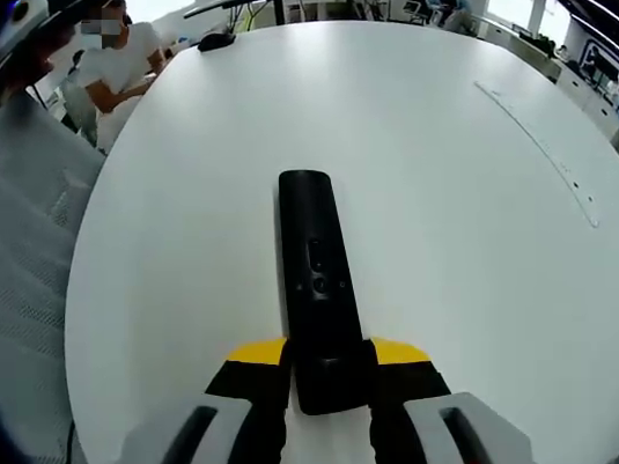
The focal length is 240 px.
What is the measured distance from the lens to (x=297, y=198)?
0.151 meters

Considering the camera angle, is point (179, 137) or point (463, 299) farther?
point (179, 137)

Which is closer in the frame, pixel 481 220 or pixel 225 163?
pixel 481 220

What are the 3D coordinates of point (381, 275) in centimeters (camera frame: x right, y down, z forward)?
(4.2, 2.6, 13.9)

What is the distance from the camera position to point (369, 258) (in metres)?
0.145

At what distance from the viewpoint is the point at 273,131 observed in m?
0.216

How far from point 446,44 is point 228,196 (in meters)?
0.633

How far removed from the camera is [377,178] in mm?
177

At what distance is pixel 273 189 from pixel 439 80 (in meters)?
0.304

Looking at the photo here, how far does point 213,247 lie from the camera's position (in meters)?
0.158

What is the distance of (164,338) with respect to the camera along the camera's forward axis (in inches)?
5.01

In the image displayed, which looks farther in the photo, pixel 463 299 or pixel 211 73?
pixel 211 73

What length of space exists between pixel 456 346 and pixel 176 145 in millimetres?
302

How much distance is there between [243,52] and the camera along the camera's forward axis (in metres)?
0.369

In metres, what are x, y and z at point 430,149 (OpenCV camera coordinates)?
(0.109, -0.075, 0.191)

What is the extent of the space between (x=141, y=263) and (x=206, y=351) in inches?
3.51

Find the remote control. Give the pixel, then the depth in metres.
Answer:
(316,271), 0.126 metres

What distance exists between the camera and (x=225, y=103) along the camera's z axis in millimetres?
257
